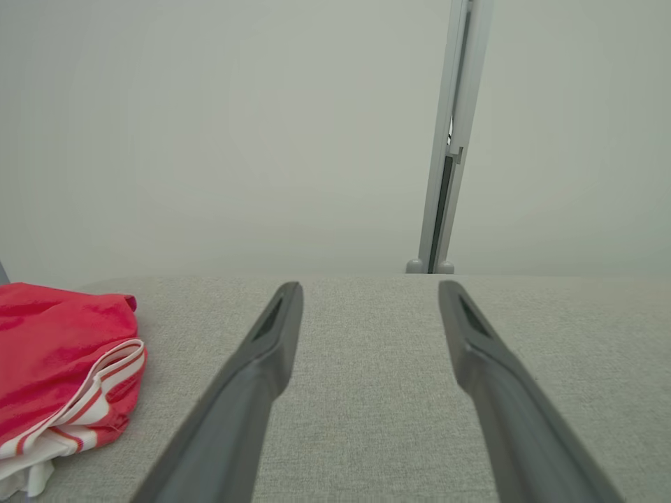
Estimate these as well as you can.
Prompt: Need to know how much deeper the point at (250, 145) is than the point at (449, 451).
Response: About 49.1 cm.

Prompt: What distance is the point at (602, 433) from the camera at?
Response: About 22.3 cm.

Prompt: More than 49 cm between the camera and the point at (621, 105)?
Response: Yes.

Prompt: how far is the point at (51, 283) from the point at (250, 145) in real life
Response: About 57.1 cm.

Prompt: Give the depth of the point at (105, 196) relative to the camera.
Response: About 75.7 cm.

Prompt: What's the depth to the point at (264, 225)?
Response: About 78.1 cm.

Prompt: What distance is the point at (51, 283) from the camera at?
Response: About 84.1 cm.

